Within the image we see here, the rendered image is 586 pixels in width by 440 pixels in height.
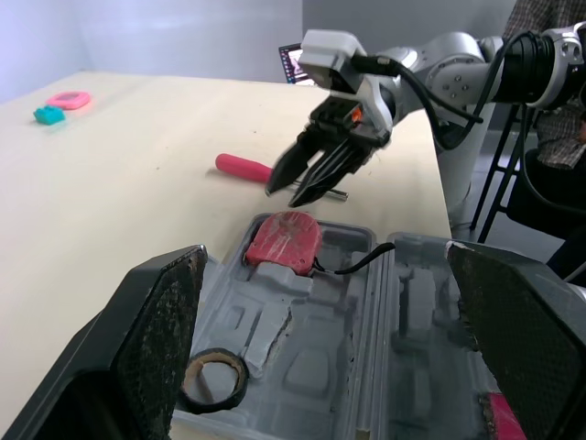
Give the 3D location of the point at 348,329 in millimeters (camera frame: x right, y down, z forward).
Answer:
(36, 75, 248)

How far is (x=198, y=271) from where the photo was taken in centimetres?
9.6

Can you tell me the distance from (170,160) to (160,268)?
441mm

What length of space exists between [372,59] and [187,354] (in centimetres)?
23.3

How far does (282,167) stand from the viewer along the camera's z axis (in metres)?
0.33

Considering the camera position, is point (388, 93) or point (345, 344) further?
point (388, 93)

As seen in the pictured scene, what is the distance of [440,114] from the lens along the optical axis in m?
0.32

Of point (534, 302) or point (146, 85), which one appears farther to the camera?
point (146, 85)

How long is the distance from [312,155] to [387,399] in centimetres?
21.3

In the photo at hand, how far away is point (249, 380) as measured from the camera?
22.7 centimetres

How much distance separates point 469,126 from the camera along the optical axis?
0.31 meters

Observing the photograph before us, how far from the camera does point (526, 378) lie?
70mm

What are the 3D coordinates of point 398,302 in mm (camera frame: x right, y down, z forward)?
(76, 60, 266)

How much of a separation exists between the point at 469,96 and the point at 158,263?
1.026ft

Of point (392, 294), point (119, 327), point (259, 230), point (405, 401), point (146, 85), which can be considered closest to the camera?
point (119, 327)

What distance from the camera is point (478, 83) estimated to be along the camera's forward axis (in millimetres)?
301

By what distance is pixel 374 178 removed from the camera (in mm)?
432

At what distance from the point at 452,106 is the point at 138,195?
0.34 metres

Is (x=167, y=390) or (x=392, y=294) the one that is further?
(x=392, y=294)

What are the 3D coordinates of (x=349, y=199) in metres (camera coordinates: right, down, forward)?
(0.059, -0.023, 0.397)

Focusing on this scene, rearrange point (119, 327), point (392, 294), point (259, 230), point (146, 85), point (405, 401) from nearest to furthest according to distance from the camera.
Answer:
point (119, 327) < point (405, 401) < point (392, 294) < point (259, 230) < point (146, 85)

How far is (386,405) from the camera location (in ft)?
0.66

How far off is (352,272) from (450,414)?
12.1cm
